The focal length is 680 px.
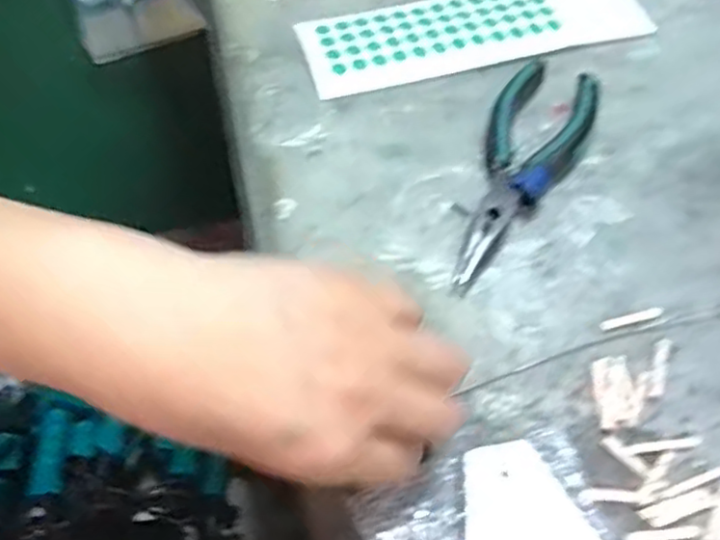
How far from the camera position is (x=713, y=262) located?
0.347m

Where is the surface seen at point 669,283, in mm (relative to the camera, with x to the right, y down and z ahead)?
(156, 7, 339)

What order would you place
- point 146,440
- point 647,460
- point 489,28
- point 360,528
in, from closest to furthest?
point 360,528 < point 647,460 < point 489,28 < point 146,440

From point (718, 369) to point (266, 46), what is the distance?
0.315 m

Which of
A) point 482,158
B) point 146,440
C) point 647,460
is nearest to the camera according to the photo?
point 647,460

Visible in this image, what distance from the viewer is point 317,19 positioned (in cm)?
44.6

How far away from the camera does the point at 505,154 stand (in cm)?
36.4

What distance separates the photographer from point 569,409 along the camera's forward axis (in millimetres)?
305

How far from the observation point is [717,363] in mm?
317

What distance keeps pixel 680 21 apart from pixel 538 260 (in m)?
0.224

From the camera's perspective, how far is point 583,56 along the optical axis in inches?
16.91

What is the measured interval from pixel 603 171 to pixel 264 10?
239 mm

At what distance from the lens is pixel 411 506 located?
0.874 feet

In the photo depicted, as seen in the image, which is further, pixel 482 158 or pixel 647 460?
pixel 482 158

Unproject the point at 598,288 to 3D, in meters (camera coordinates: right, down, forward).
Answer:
(0.120, 0.010, 0.340)

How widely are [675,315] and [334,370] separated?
0.198 meters

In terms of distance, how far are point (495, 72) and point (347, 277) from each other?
9.26 inches

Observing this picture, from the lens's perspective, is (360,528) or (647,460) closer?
(360,528)

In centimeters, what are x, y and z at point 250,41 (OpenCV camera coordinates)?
(-6.8, -14.2, 43.5)

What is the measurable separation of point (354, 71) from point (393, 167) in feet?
0.249

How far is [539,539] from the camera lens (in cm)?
25.6

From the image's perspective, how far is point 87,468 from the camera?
33.65 inches

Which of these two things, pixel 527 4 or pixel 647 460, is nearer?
pixel 647 460
